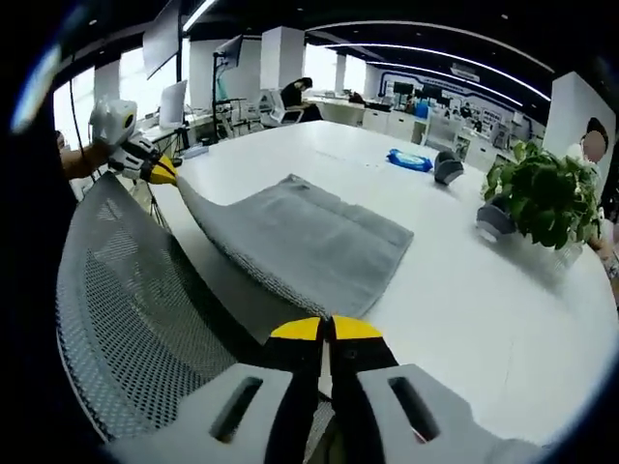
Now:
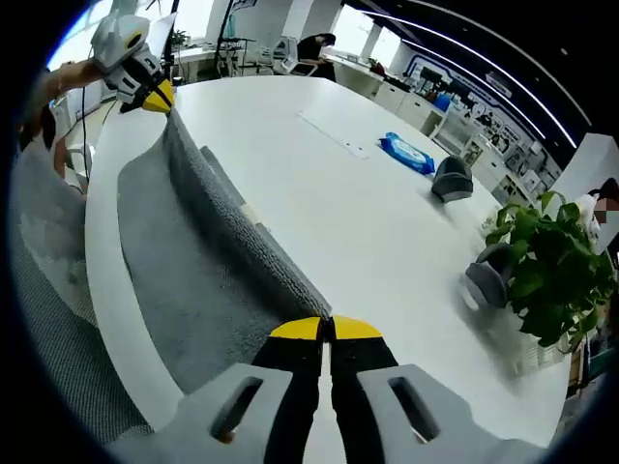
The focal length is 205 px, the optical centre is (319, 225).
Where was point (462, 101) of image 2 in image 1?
[438, 102]
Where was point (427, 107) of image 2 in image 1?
[410, 120]
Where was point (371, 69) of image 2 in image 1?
[350, 99]
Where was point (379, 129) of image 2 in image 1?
[382, 149]
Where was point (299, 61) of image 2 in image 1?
[286, 109]
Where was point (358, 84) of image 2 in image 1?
[343, 118]
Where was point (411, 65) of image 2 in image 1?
[382, 84]
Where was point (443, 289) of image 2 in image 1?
[465, 232]
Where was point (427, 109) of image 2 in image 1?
[410, 122]
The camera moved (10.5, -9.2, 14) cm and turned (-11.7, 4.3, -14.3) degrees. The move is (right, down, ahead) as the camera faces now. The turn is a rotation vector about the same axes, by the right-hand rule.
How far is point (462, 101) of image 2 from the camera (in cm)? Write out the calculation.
Same point in image 1: (438, 102)
Lens distortion: too large to triangulate
Depth: about 383.0 cm
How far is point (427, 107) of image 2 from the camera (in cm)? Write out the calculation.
Same point in image 1: (410, 120)
Lens distortion: too large to triangulate
Depth: about 200.6 cm
